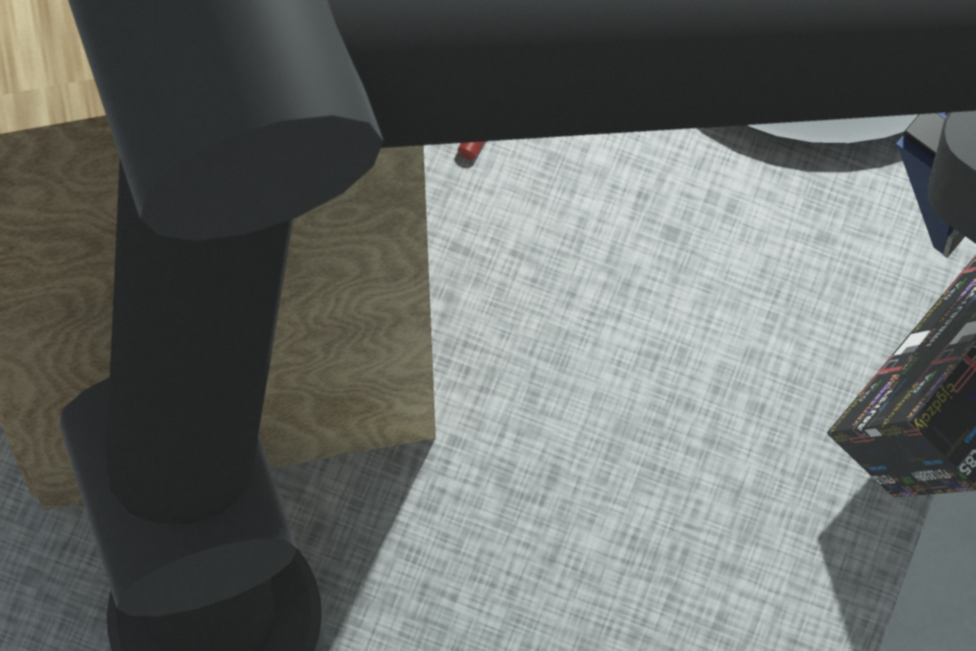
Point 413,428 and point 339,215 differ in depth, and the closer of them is point 339,215.
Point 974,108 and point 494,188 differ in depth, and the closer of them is point 974,108.
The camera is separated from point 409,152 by 1.062 metres.
